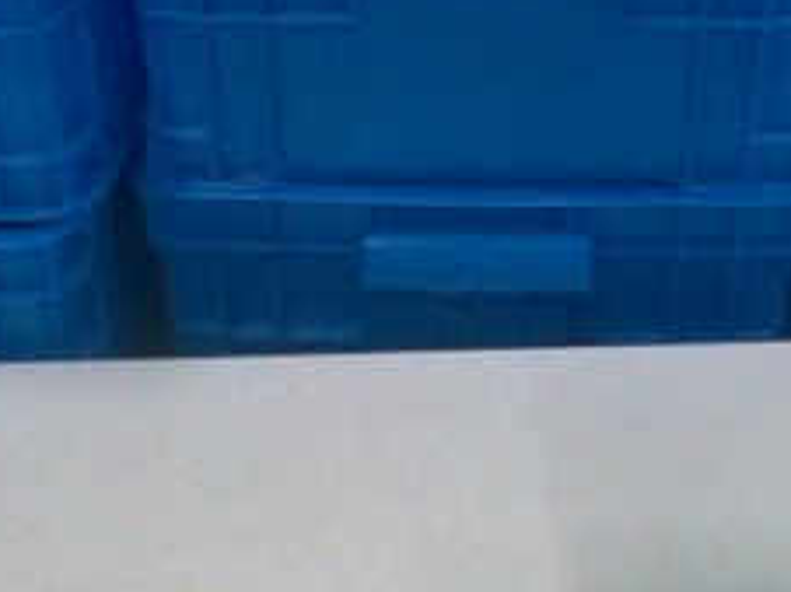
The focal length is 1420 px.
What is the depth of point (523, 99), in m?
0.615
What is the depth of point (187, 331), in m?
0.679
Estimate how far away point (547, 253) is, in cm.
63.5
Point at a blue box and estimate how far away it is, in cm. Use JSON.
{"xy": [271, 271], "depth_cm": 65.5}
